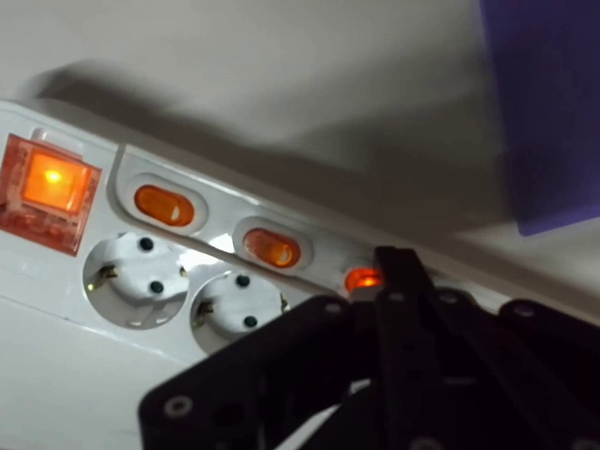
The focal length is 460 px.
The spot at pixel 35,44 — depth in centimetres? about 19.2 centimetres
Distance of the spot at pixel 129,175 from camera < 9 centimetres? no
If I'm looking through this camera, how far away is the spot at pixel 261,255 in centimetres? about 17.2 centimetres
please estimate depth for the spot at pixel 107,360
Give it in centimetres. about 22.8 centimetres
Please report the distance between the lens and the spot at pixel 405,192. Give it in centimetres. about 20.7 centimetres
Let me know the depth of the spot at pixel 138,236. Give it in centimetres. about 18.6 centimetres
